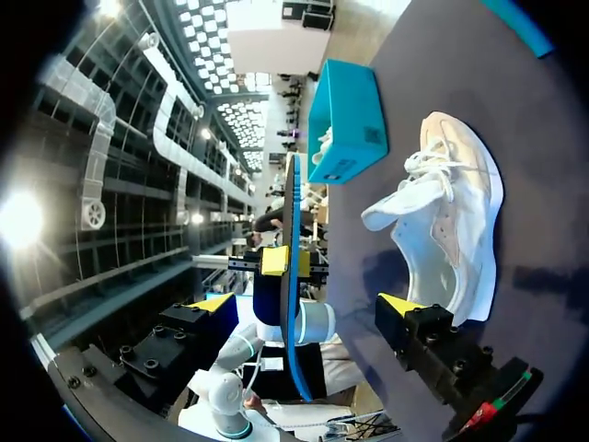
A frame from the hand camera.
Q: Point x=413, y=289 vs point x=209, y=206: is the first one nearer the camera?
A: Yes.
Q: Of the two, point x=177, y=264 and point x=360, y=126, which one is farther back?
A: point x=177, y=264
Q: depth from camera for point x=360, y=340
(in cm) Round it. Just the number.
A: 53
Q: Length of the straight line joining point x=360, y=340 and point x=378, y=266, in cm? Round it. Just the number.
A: 27
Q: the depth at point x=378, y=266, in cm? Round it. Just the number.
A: 47
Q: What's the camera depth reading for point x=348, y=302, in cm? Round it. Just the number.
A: 67
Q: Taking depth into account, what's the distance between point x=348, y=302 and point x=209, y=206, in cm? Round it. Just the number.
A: 789
